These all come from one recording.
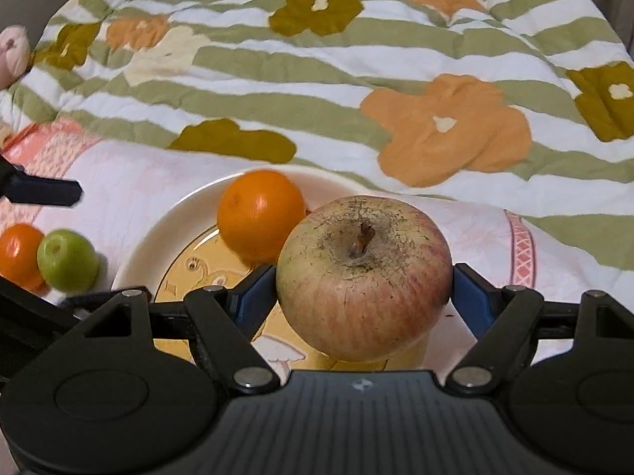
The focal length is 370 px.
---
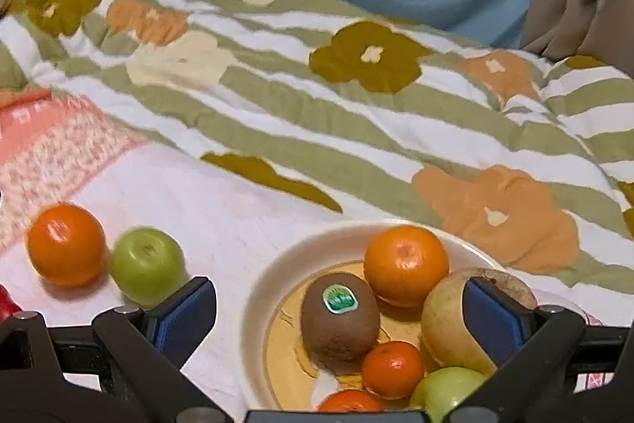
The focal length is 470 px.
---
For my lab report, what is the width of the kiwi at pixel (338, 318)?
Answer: 4.8 cm.
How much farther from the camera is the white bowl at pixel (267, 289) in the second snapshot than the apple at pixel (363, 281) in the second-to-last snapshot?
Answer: 18.5 cm.
